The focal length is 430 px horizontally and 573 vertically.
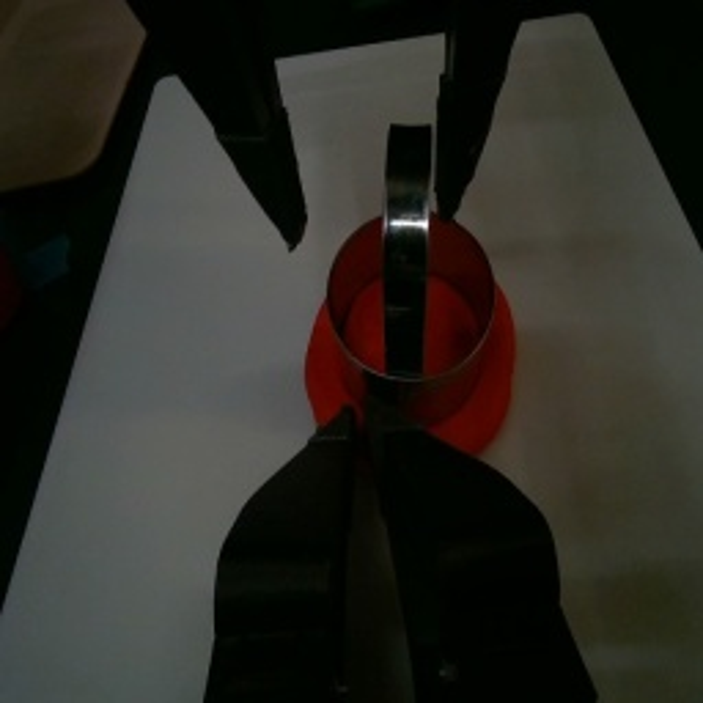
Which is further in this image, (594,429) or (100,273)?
(100,273)

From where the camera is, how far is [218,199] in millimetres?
208

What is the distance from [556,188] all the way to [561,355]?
65 mm

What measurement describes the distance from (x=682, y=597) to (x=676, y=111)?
0.541ft

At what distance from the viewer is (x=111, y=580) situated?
0.138m

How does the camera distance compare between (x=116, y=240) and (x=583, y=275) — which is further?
(x=116, y=240)

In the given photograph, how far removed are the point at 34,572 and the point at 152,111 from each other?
0.635ft

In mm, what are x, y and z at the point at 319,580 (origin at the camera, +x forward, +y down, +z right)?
(70, 28, -5)

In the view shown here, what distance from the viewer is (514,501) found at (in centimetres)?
7.9

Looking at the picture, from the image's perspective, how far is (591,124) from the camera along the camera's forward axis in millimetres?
197

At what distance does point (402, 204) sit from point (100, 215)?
0.180m

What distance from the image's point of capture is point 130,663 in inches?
4.98

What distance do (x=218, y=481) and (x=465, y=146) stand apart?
11.1 cm

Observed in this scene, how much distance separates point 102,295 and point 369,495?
14.0 centimetres

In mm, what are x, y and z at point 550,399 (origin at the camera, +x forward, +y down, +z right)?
(144, 12, 67)

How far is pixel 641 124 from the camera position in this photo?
19.3cm

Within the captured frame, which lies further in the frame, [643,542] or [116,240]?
[116,240]

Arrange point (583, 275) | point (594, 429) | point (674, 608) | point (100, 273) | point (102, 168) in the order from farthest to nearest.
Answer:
point (102, 168) > point (100, 273) > point (583, 275) > point (594, 429) > point (674, 608)

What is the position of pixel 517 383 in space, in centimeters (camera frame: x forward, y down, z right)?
(14.8, 0.8, 5.7)

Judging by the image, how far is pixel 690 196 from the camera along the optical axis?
0.173 m

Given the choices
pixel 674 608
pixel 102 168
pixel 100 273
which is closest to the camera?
pixel 674 608

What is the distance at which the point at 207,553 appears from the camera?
0.137 meters

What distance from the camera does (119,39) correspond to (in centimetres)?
28.5
